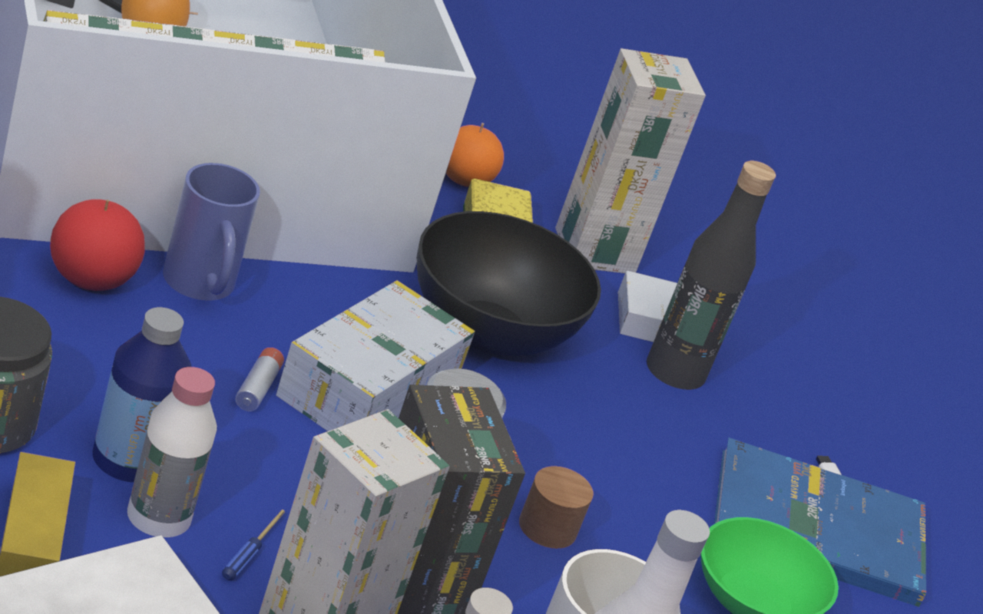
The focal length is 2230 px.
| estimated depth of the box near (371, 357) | 189 centimetres |
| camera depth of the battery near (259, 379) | 189 centimetres |
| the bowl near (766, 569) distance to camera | 190 centimetres |
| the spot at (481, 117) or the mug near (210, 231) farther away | The spot at (481, 117) |
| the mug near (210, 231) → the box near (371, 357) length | 19 centimetres |
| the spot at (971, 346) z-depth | 230 centimetres |
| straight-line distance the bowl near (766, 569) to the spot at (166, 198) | 63 centimetres |
